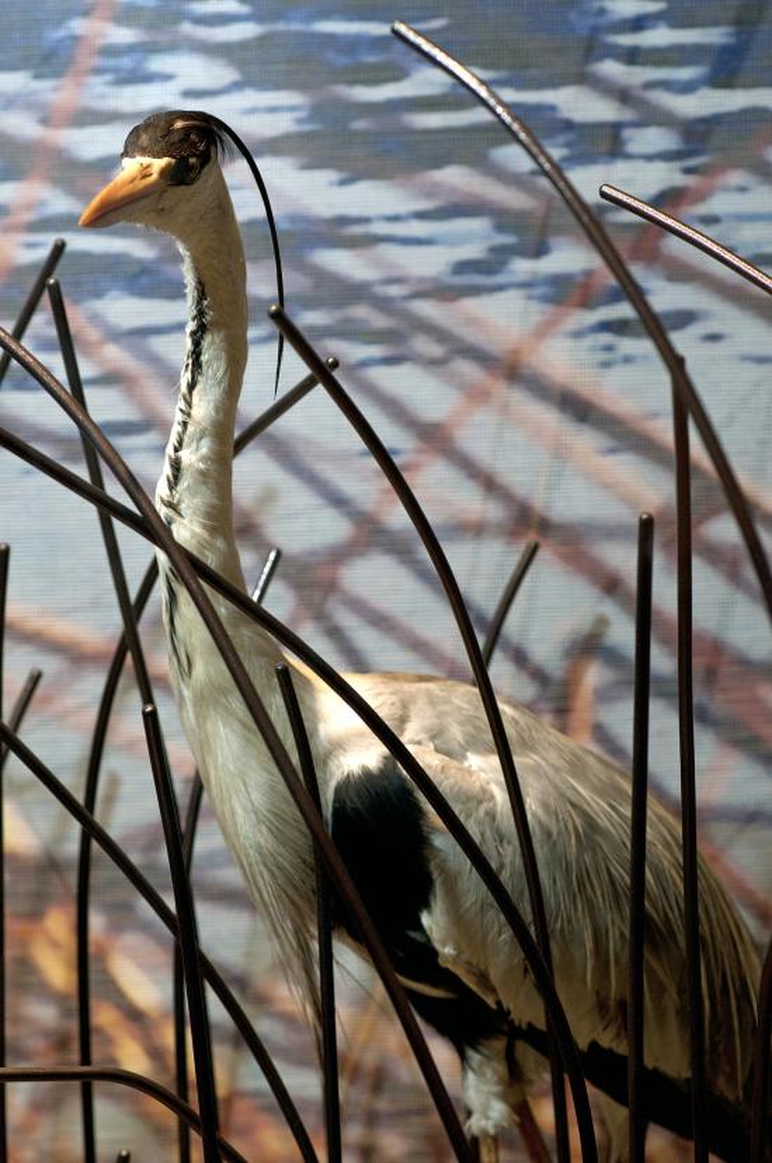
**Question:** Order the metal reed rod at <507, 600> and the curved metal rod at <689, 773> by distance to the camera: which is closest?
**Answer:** That would be the curved metal rod.

